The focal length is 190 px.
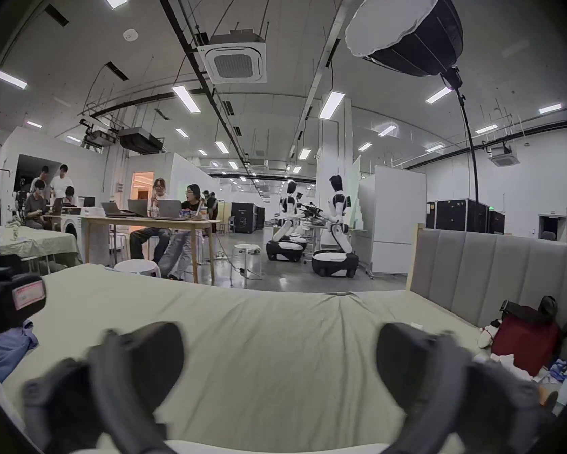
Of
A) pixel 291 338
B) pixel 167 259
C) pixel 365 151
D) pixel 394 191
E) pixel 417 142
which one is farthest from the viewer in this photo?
pixel 365 151

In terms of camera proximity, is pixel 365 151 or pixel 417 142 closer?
pixel 417 142

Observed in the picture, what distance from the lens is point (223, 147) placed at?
6841mm

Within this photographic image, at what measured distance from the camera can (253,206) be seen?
8.110m

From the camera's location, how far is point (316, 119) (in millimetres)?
6439

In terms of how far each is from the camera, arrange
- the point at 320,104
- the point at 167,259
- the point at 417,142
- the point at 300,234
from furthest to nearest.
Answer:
the point at 417,142 → the point at 320,104 → the point at 300,234 → the point at 167,259

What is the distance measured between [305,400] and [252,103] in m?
7.615

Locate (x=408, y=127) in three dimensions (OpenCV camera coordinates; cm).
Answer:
(509.6, -411.2, 610.4)

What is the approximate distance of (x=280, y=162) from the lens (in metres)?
8.992

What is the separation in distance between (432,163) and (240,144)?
856.0 cm

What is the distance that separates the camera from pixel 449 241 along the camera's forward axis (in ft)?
2.116

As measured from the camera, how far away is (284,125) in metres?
7.393

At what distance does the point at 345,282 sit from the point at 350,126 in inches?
204.37

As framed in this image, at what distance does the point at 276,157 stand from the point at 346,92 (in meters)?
4.754

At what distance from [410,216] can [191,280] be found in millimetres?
3363

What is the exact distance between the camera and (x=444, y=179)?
17.342 feet

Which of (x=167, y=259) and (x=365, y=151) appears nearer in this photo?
(x=167, y=259)

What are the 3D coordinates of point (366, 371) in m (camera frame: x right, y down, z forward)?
(0.197, 0.335, 0.339)

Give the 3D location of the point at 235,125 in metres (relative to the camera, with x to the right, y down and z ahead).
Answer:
(-2.149, -4.531, 7.680)

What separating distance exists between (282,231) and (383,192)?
1930mm

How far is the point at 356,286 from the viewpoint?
2326 millimetres

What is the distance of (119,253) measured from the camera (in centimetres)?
264.4

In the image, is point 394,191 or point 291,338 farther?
point 394,191
